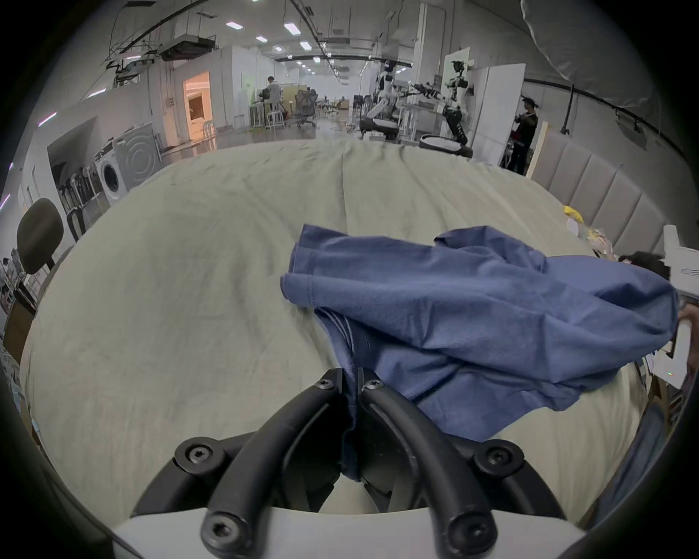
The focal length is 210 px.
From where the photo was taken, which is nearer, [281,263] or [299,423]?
[299,423]

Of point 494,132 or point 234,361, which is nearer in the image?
point 234,361

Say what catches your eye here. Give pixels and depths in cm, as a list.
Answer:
- shirt [474,322]: 13.7 cm

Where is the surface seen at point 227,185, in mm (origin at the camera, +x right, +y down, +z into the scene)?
(-265, -206, 370)

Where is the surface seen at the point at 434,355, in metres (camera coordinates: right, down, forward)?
(0.062, 0.055, 0.138)

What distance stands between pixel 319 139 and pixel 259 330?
0.833 metres

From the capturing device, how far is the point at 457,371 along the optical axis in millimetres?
133

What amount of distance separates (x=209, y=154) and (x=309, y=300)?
94.3cm

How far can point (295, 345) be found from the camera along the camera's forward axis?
0.517 feet

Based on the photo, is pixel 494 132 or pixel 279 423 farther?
pixel 494 132

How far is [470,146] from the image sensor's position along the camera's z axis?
100.87 inches

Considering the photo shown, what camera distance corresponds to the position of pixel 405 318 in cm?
14.2

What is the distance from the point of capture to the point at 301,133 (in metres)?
3.510

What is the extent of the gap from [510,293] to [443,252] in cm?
8.4

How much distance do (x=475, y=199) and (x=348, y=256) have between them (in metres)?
0.385

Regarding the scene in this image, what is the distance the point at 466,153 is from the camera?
209.8cm

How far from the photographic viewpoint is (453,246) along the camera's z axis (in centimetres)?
24.8

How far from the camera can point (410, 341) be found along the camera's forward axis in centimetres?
14.2
